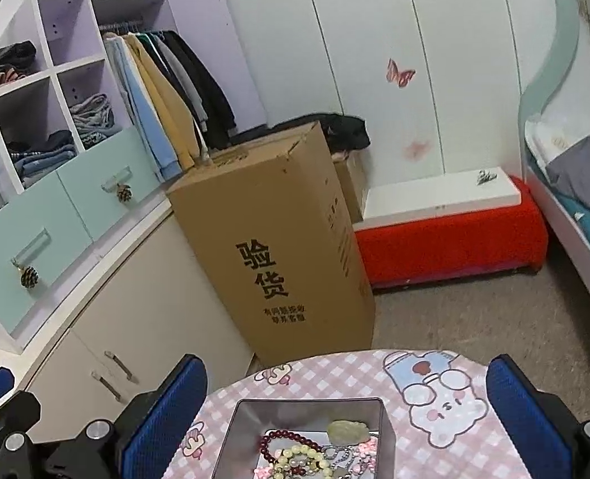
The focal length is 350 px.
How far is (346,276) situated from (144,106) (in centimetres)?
88.4

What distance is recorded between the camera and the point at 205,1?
3.984 feet

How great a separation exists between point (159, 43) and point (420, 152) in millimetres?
1200

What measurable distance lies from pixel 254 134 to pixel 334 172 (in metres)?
0.532

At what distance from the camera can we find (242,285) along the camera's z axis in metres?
1.133

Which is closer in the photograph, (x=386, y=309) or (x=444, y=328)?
(x=444, y=328)

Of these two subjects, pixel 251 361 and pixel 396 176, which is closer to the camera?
pixel 251 361

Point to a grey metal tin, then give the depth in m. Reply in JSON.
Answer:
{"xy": [234, 478], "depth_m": 0.266}

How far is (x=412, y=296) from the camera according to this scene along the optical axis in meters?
1.429

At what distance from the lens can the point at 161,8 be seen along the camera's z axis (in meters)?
1.250

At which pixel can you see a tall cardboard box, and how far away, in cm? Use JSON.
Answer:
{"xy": [279, 254], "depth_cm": 102.4}

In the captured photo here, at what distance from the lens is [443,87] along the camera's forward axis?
1.261m

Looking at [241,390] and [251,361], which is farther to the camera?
[251,361]

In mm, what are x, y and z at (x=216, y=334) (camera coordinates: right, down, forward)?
(-282, 325, 1169)

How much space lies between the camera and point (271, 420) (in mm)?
328

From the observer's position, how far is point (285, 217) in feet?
3.111

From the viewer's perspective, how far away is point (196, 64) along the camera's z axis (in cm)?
126.5

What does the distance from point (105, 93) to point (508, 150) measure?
5.392ft

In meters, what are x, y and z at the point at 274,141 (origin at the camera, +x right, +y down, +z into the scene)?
(-0.066, -0.294, 1.019)
